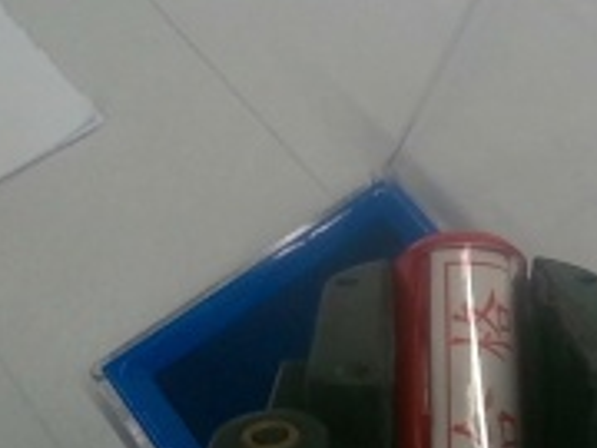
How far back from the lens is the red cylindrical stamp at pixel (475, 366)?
8.8 cm
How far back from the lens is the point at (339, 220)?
17.7 cm
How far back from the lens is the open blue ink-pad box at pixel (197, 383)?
16.1 cm
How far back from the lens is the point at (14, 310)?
18.9 cm
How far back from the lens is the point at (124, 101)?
21.8 cm
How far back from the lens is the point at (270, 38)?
22.7 cm
